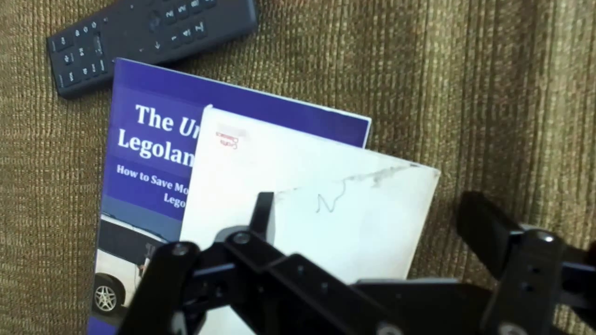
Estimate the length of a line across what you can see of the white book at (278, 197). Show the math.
Physical span ~ 12.9 cm
Opposite edges: (192, 173), (419, 237)
Span in pixels = sqrt((419 - 192)**2 + (237 - 173)**2) = 236 px
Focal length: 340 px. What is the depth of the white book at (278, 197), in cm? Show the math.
Distance from the camera = focal length * physical span / span in pixels = 340 * 12.9 / 236 = 18.6 cm
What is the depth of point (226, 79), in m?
0.203
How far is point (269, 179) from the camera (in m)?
0.185
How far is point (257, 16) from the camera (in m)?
0.174
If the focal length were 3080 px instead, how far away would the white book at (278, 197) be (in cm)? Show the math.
Distance from the camera = focal length * physical span / span in pixels = 3080 * 12.9 / 236 = 168.4 cm
